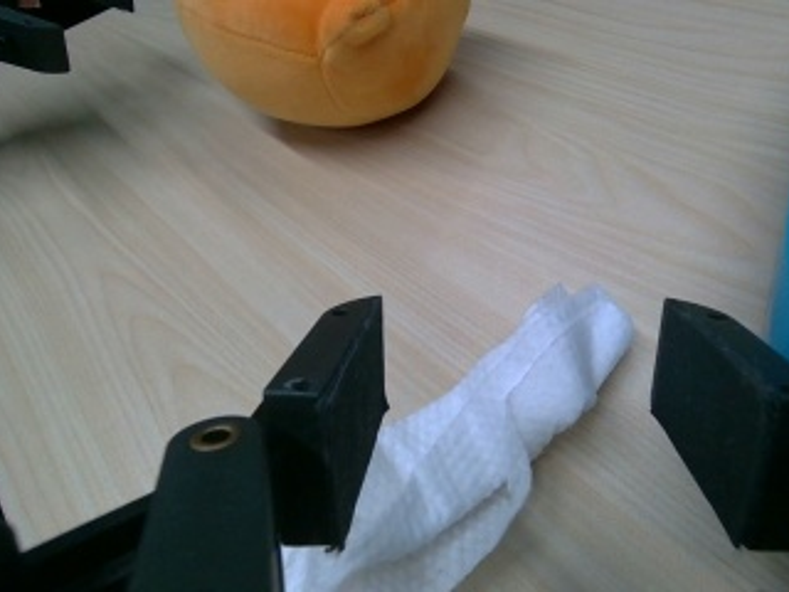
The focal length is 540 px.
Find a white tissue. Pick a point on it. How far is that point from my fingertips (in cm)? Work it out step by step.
Where the fingertips would meet: pixel (510, 327), depth: about 11.2 cm
White tissue: pixel (445, 492), depth: about 14.3 cm
Ahead = object depth - fingertip depth = 14.3 - 11.2 = 3.1 cm
Right of the fingertips: about -1.5 cm
Down from the fingertips: about 4.6 cm
Straight-line distance = sqrt(ahead^2 + right^2 + down^2) = sqrt(3.1^2 + (-1.5)^2 + 4.6^2) = 5.7 cm
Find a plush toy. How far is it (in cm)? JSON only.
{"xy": [329, 62], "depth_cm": 23.1}
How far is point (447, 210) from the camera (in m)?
0.235
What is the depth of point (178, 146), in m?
0.311
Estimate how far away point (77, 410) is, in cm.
20.2
